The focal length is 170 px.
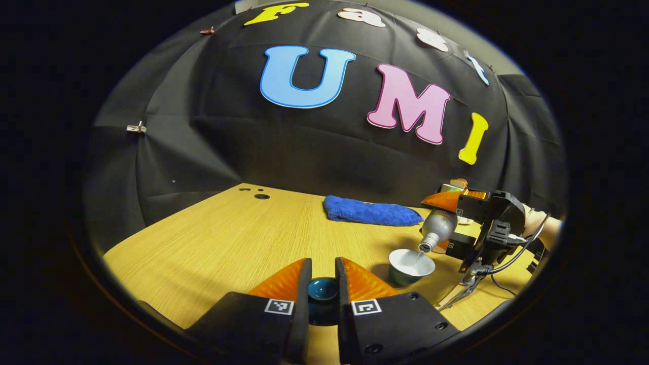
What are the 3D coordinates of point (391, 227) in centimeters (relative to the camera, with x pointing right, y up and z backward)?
(20.1, -14.6, -43.9)

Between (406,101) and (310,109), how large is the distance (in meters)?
0.367

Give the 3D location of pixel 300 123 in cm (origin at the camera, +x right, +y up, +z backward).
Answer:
(-8.2, 23.8, -51.0)

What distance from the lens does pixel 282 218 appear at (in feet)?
1.248

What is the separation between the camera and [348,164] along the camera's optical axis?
0.576 meters

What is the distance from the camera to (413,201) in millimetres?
652

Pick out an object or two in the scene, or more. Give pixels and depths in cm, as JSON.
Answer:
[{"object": "teacup", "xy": [409, 265], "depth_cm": 20.1}, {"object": "wooden table", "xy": [228, 238], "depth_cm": 23.3}]

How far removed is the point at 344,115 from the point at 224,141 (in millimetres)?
452

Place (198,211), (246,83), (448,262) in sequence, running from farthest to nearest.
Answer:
(246,83), (198,211), (448,262)

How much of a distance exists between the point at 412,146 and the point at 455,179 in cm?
32.5

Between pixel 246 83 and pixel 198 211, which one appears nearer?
pixel 198 211

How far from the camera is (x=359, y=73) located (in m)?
0.439

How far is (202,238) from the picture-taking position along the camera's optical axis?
20.3 centimetres

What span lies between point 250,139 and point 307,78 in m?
0.319

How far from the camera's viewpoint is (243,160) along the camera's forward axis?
55.2 centimetres

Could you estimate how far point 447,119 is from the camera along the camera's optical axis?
19.51 inches

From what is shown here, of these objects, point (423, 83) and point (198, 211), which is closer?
point (198, 211)

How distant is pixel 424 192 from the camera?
0.633 metres
